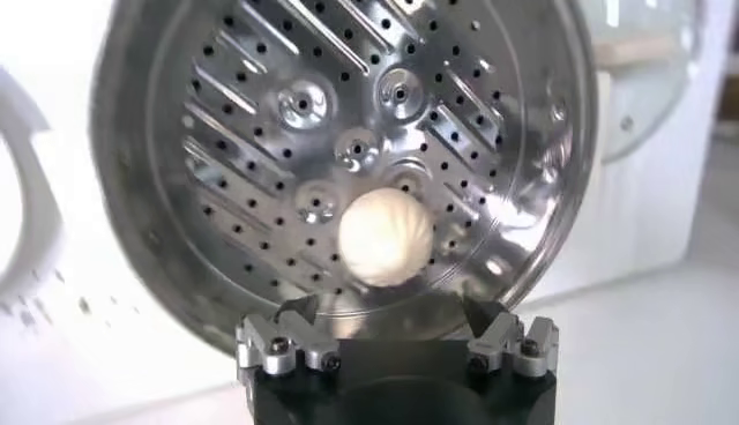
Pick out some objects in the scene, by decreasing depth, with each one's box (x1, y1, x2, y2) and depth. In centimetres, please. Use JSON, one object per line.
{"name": "white plate", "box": [0, 132, 23, 276], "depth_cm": 35.3}
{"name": "metal steamer pot", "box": [91, 0, 597, 352], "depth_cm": 26.9}

